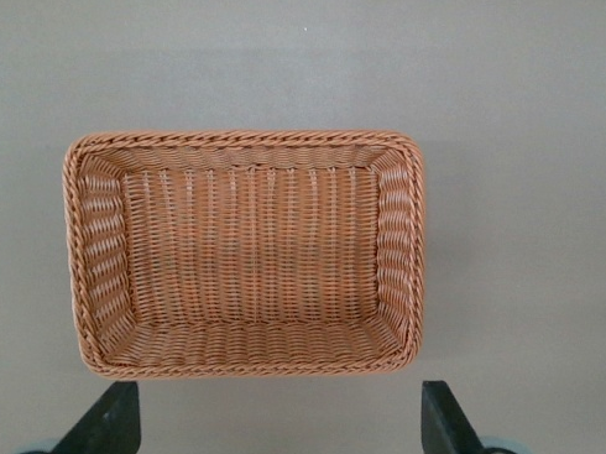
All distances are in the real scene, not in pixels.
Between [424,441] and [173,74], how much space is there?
446 millimetres

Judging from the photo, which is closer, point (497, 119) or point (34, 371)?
point (497, 119)

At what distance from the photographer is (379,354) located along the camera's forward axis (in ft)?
1.56

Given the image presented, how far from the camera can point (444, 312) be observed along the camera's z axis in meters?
0.55

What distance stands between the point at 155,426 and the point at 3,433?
0.18m

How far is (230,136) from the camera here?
43.6cm

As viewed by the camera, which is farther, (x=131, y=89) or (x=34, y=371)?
(x=34, y=371)

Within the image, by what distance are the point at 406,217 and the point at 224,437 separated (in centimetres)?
32.4

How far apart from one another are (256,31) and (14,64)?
25.0 centimetres

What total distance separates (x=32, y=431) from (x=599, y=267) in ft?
2.23

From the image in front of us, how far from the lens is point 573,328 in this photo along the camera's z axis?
560 mm

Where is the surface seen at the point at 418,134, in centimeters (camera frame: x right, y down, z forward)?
(12.5, -10.0, 51.2)

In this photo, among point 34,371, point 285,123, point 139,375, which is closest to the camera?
point 139,375

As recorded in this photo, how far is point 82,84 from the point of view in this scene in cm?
49.2

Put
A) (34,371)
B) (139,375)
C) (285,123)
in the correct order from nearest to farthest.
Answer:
1. (139,375)
2. (285,123)
3. (34,371)

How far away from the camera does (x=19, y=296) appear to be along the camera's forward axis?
0.53 meters

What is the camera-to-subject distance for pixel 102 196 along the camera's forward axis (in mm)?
471

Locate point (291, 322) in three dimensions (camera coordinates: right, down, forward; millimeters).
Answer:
(-13, 105, 534)

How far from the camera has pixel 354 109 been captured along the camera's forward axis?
0.51m

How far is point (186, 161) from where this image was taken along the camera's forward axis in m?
0.49

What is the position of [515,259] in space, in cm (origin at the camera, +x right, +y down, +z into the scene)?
(24.3, 3.7, 54.3)

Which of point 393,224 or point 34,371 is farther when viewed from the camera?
point 34,371

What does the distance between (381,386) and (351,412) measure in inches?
1.79
